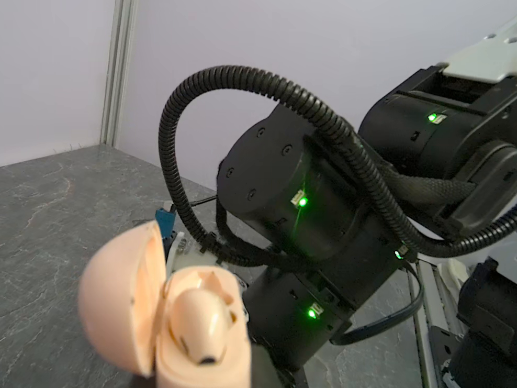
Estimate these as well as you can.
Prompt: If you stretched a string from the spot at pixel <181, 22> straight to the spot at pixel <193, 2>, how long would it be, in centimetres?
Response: Estimated: 4.8 centimetres.

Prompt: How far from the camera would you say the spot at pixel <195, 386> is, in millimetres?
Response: Depth: 68 millimetres.

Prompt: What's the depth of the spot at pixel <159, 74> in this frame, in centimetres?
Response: Roughly 80.3 centimetres from the viewpoint.

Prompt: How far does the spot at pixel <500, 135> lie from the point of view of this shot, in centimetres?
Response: 21.7 centimetres.

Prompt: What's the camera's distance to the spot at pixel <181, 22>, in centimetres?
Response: Estimated at 75.6 centimetres.

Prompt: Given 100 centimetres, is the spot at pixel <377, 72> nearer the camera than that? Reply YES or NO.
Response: YES

